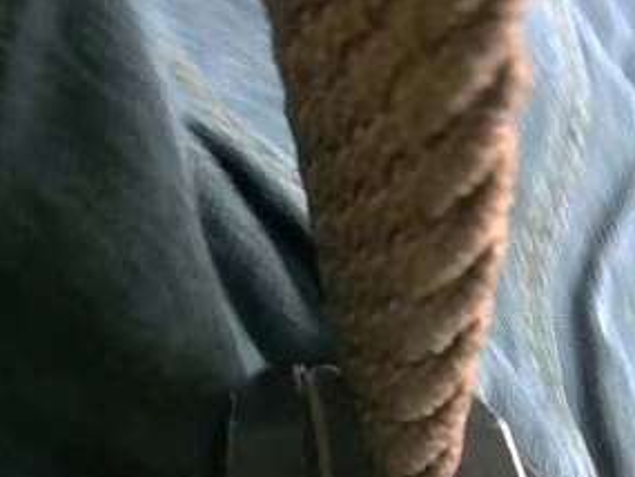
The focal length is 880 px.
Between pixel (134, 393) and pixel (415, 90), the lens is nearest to pixel (415, 90).
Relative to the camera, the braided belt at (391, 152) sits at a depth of 5.5 cm.
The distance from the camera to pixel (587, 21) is 21.0 cm.
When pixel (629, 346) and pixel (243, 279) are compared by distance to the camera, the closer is pixel (243, 279).
